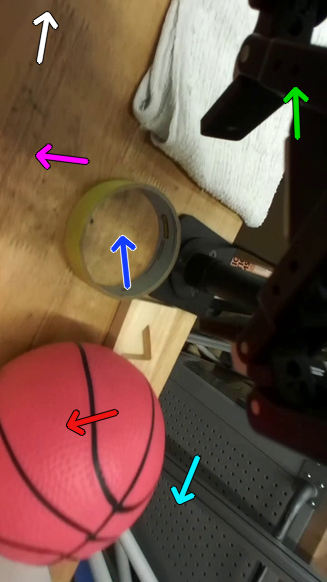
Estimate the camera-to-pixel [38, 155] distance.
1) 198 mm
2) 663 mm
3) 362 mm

1

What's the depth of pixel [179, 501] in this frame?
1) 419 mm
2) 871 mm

2

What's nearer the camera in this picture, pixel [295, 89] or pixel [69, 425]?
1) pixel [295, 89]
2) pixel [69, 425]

1

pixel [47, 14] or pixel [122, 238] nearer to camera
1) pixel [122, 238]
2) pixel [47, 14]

2

